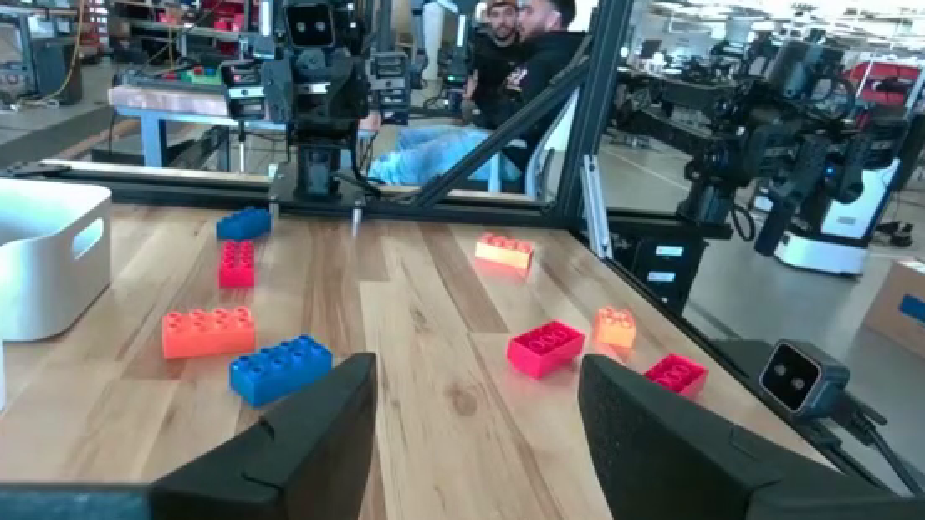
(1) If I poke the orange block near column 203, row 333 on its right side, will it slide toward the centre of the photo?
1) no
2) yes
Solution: 1)
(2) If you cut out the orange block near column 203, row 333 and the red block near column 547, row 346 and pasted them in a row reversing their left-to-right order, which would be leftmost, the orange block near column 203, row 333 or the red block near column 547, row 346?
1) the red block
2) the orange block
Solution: 1)
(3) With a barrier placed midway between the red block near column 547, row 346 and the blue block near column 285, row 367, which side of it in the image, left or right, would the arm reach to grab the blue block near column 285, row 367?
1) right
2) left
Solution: 2)
